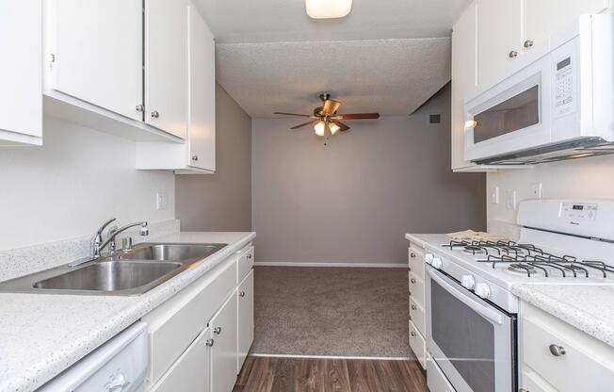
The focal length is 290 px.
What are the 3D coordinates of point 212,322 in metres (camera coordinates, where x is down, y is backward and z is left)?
(0.57, -1.31, 0.43)

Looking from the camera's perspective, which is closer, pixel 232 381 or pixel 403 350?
pixel 232 381

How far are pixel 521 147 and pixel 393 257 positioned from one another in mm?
3656

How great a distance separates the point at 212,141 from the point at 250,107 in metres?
2.17

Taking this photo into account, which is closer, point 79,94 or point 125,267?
point 79,94

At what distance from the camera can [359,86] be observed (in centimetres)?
331

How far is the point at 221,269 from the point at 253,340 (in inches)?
44.3

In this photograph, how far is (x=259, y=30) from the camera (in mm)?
2166

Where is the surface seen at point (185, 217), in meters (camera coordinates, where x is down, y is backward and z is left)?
(0.17, -2.36, 0.99)

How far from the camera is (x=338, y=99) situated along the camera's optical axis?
147 inches

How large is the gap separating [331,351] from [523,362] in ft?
4.84

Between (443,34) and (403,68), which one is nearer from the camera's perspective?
(443,34)

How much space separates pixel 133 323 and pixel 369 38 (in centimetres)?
239

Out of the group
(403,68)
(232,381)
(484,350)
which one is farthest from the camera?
(403,68)

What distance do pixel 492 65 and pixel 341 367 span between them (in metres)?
2.07

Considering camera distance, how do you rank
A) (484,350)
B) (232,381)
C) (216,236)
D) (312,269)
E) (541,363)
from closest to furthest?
(541,363) < (484,350) < (232,381) < (216,236) < (312,269)

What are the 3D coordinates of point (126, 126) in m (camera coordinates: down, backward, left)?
(-0.32, -1.32, 0.83)

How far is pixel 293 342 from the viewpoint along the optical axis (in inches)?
89.1

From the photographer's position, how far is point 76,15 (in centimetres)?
92

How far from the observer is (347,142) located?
4.66 meters

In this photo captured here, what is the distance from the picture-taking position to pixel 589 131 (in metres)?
0.91

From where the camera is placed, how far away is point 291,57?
2553mm

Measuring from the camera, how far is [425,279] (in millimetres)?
1707
